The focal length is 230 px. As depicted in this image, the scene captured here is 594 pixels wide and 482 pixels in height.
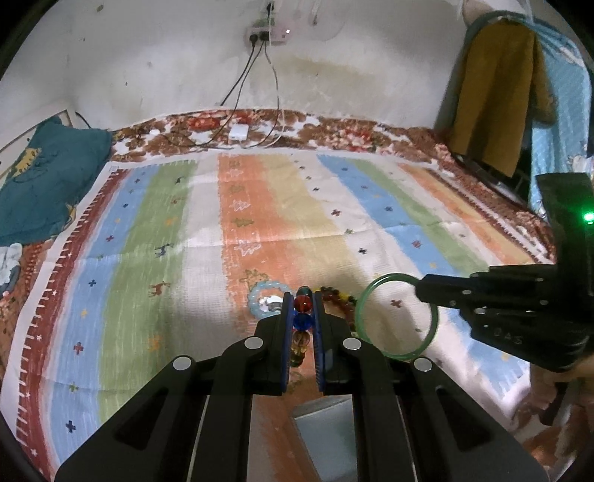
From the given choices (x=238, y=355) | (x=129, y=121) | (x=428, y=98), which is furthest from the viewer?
(x=428, y=98)

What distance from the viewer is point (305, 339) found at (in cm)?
11.4

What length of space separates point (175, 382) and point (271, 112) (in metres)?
1.04

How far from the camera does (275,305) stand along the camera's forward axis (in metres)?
0.28

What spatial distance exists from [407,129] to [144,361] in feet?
4.53

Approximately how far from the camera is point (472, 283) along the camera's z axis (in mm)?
138

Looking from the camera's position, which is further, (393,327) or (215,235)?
(215,235)

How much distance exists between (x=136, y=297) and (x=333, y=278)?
290 mm

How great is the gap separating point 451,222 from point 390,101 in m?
0.84

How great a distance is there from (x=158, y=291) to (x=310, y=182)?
43.5 cm

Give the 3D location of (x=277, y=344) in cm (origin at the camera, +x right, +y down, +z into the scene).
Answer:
(-0.7, 3.7, 7.7)

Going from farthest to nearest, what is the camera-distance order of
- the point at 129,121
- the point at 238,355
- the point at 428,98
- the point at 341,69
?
the point at 428,98 > the point at 341,69 > the point at 129,121 > the point at 238,355

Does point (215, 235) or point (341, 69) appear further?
point (341, 69)

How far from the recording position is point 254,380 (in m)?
0.06

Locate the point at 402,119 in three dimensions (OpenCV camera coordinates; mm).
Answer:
(598, -697, 1088)

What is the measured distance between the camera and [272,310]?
11.02 inches

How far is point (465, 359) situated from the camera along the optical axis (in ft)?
0.75

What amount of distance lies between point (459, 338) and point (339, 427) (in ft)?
0.73

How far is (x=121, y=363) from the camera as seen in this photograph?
0.18 metres

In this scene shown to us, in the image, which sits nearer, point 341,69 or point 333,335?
point 333,335

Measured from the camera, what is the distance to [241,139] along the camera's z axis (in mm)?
755

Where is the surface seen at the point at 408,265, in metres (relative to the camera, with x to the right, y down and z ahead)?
(0.198, 0.044, 0.377)

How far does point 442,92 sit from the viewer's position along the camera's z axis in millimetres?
988
